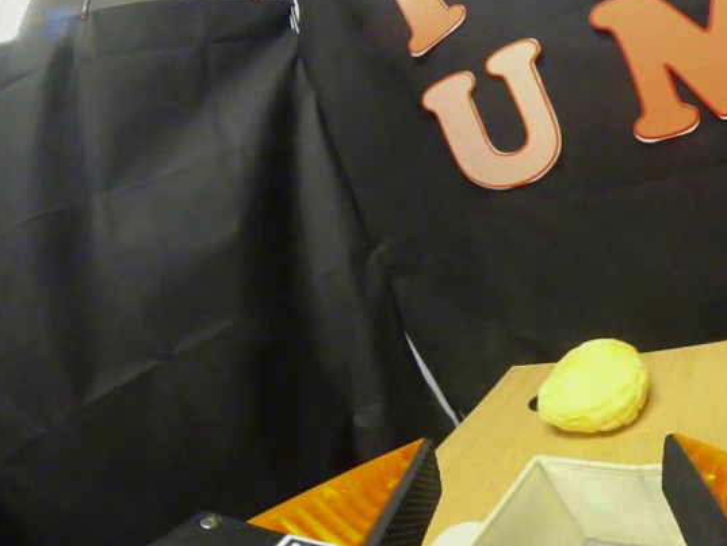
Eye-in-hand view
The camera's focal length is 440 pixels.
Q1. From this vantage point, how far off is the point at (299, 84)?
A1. 120.3 cm

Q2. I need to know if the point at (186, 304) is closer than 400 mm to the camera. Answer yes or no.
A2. no

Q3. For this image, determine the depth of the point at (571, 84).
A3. 67.6 cm

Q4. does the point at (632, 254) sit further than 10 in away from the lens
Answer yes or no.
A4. yes

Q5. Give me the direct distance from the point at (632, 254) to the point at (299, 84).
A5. 104.6 cm

